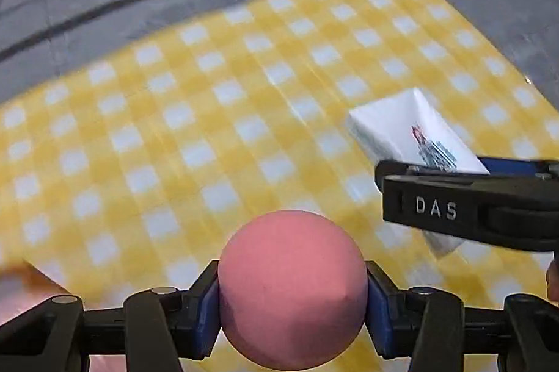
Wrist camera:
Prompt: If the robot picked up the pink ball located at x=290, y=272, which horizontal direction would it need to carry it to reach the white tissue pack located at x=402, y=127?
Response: Right

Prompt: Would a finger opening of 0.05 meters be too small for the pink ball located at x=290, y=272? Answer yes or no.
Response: No

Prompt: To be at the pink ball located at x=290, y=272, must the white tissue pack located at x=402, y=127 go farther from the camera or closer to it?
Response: Closer

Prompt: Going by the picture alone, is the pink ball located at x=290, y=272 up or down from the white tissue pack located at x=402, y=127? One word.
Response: Down

